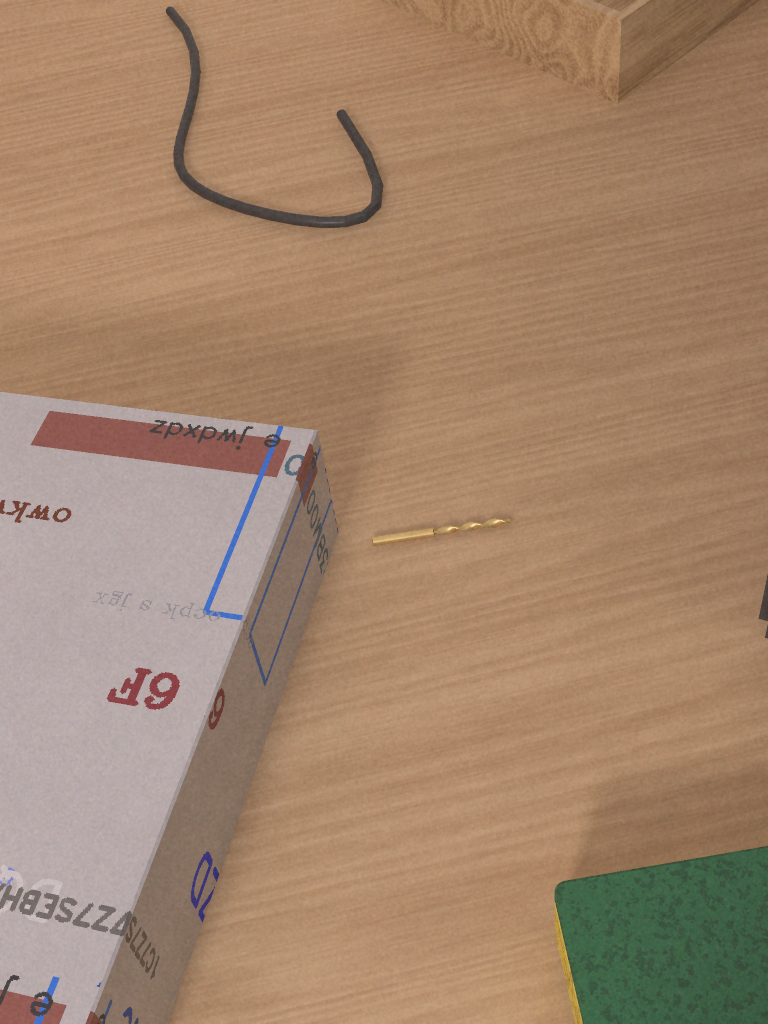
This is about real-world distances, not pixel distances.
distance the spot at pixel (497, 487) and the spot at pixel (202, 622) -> Just about 0.137 m.
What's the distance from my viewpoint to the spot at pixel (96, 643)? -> I'd estimate 0.379 m.
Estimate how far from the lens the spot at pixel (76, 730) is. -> About 0.361 m from the camera.
